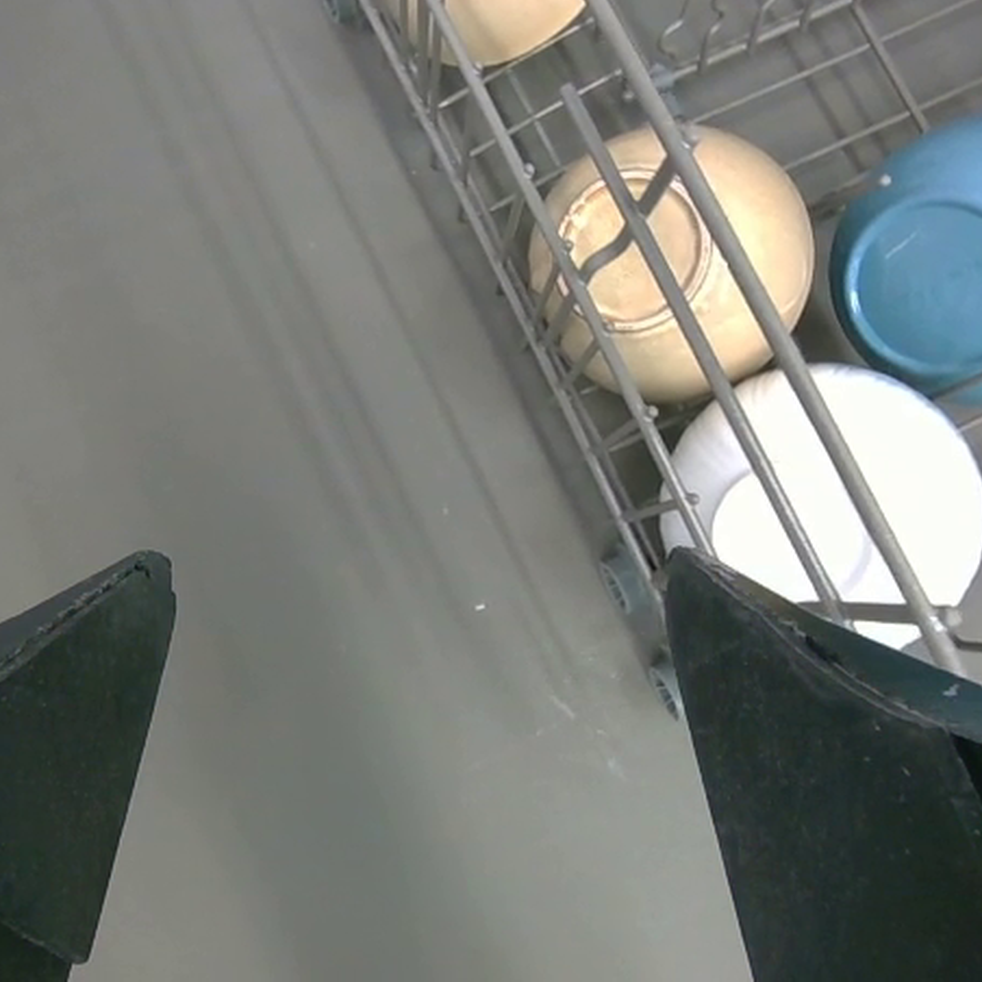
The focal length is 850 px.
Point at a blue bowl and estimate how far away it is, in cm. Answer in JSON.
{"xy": [959, 266], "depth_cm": 30.7}
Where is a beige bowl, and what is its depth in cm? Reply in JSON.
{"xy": [761, 200], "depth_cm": 31.6}
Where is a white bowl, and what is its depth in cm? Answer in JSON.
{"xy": [915, 461], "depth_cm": 29.0}
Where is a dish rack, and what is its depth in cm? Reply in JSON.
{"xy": [824, 48], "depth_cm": 43.9}
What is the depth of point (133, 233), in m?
0.438
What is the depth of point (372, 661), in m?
0.404
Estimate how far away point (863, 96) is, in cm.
43.5
